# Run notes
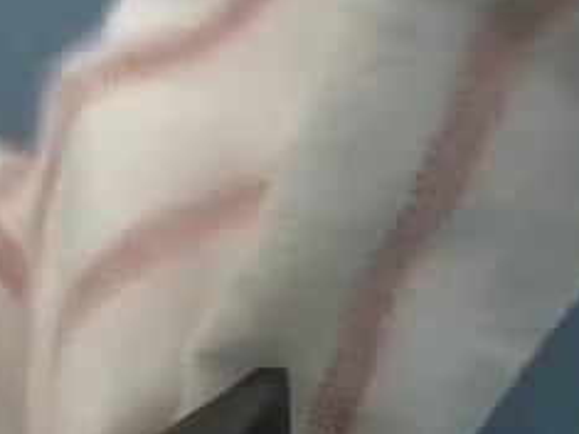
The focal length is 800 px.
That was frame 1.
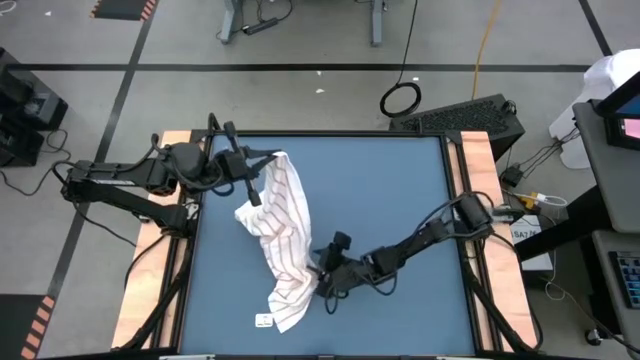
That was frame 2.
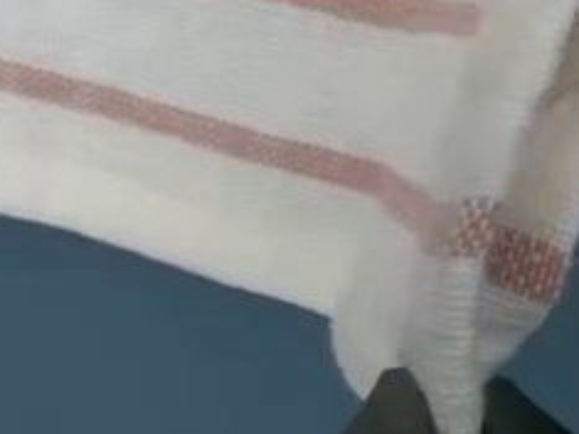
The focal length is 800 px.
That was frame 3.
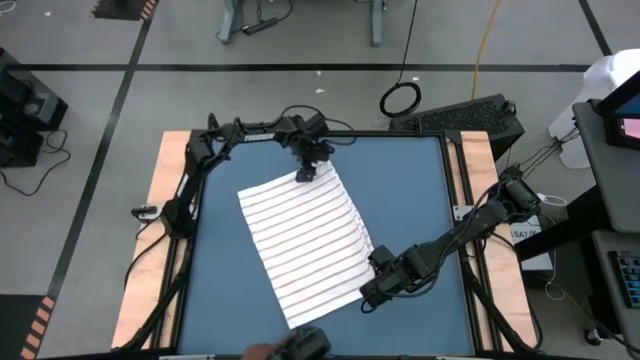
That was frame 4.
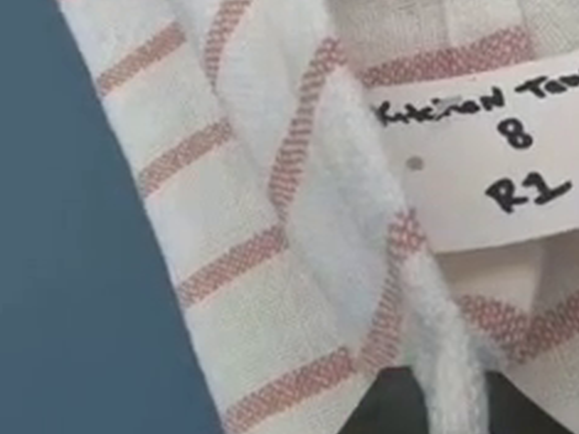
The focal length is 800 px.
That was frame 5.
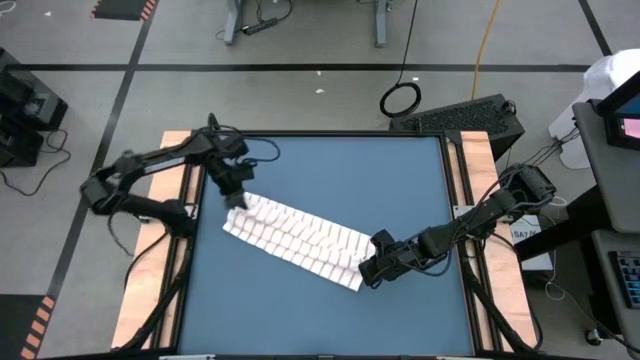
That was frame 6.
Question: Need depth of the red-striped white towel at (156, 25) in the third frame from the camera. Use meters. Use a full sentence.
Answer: Measured from the camera, the red-striped white towel at (156, 25) in the third frame is 0.174 m away.

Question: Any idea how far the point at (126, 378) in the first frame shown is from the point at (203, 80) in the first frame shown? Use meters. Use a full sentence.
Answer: The point at (126, 378) in the first frame shown and the point at (203, 80) in the first frame shown sit about 0.058 m from each other.

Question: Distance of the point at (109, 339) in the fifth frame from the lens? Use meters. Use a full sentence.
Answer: The distance between the lens and the point at (109, 339) in the fifth frame is 0.222 m.

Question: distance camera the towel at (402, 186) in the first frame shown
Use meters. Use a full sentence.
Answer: Seen from the camera, the towel at (402, 186) in the first frame shown lies at a depth of 0.105 m.

